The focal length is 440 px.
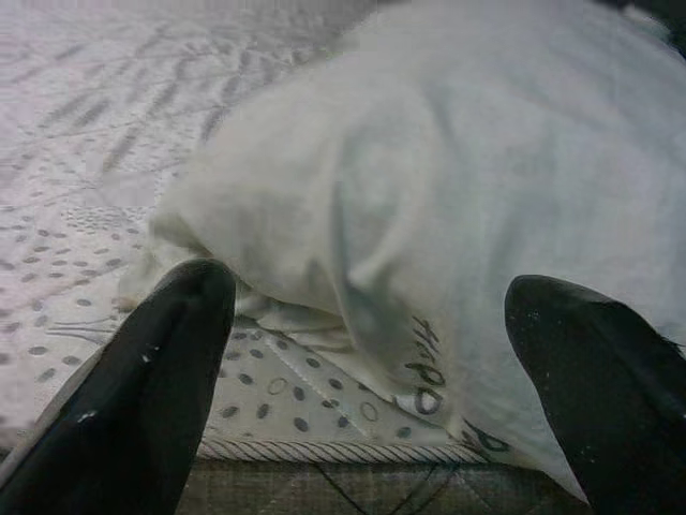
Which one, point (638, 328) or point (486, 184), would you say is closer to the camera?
point (638, 328)

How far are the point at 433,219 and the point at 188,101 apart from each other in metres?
0.45

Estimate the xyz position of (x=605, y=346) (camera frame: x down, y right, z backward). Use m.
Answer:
(0.014, 0.041, -0.069)

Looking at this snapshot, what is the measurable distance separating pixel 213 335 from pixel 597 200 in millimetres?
156

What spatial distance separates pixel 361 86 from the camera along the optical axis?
223 millimetres

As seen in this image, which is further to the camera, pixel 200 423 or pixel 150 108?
pixel 150 108

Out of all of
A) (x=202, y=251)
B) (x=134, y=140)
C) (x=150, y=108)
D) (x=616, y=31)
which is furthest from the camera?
(x=150, y=108)

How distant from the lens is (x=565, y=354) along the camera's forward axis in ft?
0.26

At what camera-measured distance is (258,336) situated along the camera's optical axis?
0.27m

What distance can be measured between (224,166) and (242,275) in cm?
5.9

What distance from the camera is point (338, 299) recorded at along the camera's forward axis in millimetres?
206

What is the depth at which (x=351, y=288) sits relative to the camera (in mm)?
200

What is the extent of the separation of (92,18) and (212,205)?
28.78 inches

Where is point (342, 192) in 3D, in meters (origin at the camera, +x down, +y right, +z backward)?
(-0.029, -0.001, -0.196)

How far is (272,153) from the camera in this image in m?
0.22

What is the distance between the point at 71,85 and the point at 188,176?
39.0cm

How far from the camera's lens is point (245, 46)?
2.429 feet

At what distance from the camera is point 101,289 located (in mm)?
276

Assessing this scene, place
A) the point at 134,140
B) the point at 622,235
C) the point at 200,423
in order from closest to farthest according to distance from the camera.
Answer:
the point at 200,423
the point at 622,235
the point at 134,140

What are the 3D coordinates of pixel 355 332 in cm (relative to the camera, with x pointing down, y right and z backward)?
(3.6, 0.5, -20.8)

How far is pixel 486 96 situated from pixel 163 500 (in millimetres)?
199

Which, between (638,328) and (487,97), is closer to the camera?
(638,328)

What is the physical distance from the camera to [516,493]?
22.6 centimetres
